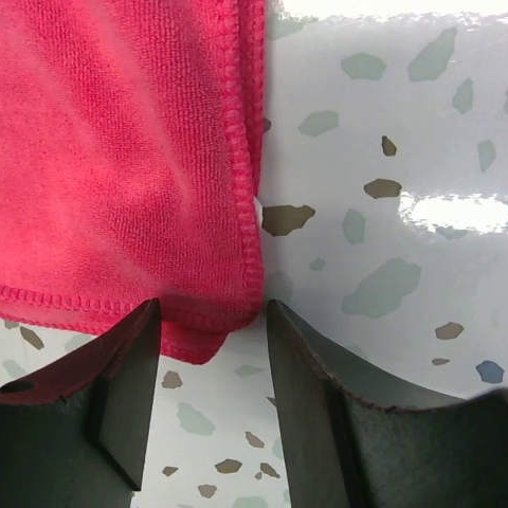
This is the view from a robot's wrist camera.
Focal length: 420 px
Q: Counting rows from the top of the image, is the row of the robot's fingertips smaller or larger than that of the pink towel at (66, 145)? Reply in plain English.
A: The row number is larger for the robot's fingertips.
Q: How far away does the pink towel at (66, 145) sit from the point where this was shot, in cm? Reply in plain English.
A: Seen from the camera, the pink towel at (66, 145) lies at a depth of 14.3 centimeters.
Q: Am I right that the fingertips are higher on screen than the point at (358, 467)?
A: Yes.
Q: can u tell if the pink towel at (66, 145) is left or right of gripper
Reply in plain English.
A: The pink towel at (66, 145) is positioned to the gripper's left.
